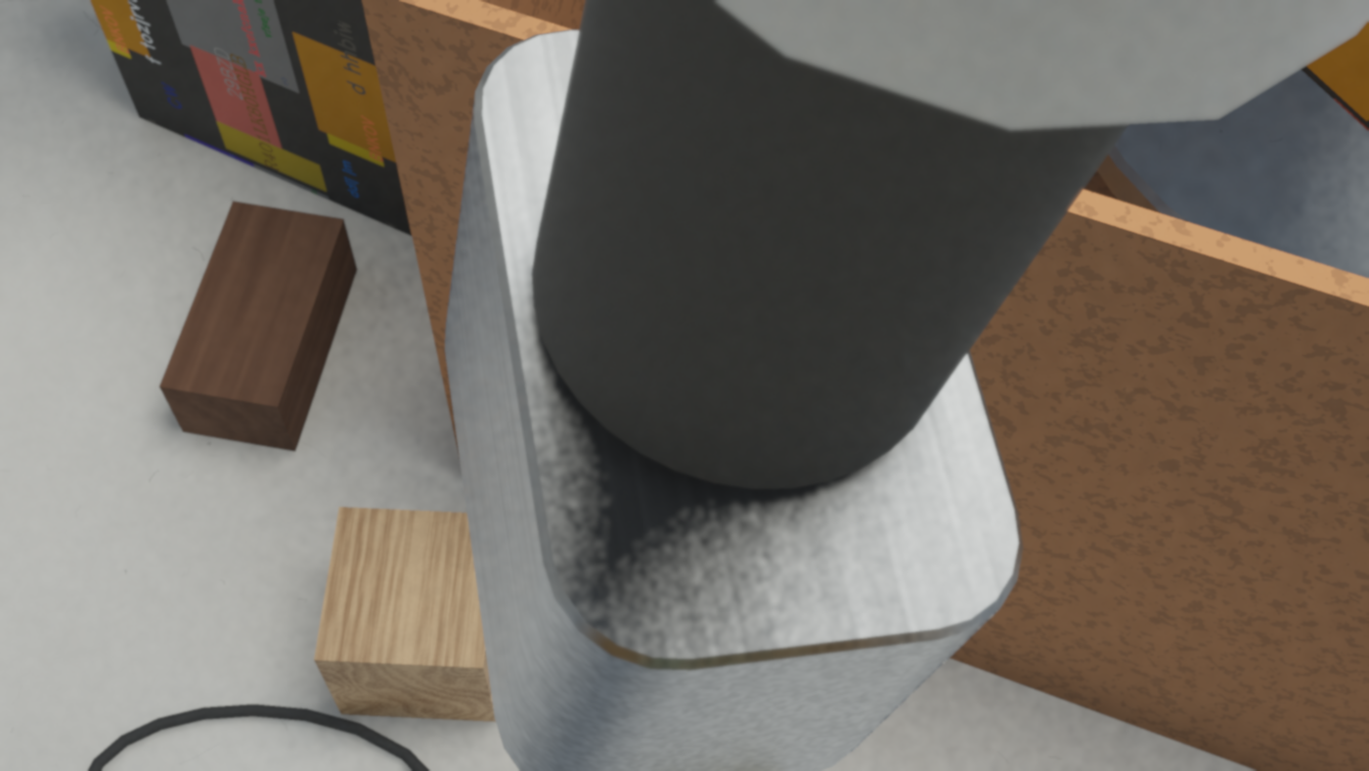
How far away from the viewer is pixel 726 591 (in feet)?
0.557

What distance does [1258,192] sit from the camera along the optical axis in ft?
1.553

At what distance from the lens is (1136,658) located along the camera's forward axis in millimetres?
440

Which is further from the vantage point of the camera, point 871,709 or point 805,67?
point 871,709

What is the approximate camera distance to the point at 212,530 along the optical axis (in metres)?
0.502

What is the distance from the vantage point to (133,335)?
0.536m

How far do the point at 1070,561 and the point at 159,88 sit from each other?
13.71 inches

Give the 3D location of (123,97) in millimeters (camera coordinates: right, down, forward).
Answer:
(-204, -105, 587)

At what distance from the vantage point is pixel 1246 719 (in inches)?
17.56

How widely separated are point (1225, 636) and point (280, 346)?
11.39 inches

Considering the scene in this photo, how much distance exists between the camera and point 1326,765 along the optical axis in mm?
451

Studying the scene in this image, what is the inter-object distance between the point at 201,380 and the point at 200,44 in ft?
0.365

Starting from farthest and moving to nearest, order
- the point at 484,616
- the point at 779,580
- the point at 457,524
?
the point at 457,524 → the point at 484,616 → the point at 779,580

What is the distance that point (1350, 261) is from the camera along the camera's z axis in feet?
1.521

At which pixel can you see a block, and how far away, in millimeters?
[261,326], 505 millimeters

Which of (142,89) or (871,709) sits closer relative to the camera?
(871,709)

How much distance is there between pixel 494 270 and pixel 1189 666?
1.002 ft

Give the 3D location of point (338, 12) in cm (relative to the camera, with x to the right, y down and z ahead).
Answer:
(-10.0, -10.8, 46.8)
